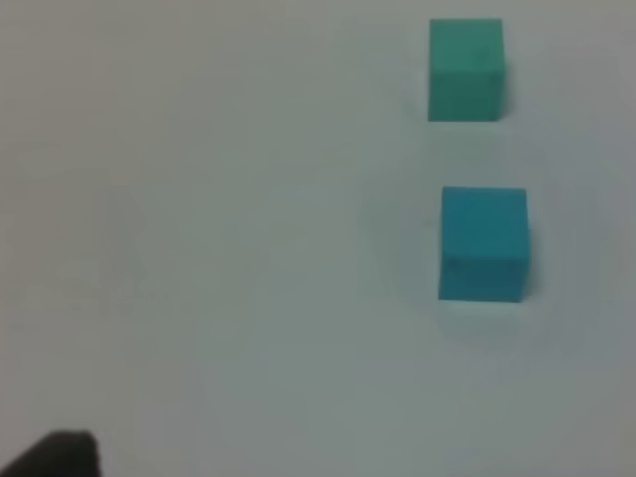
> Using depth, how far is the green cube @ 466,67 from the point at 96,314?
22.7 cm.
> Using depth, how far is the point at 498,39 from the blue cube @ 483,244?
14.0 cm.
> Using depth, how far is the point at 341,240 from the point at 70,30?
23.9 cm.
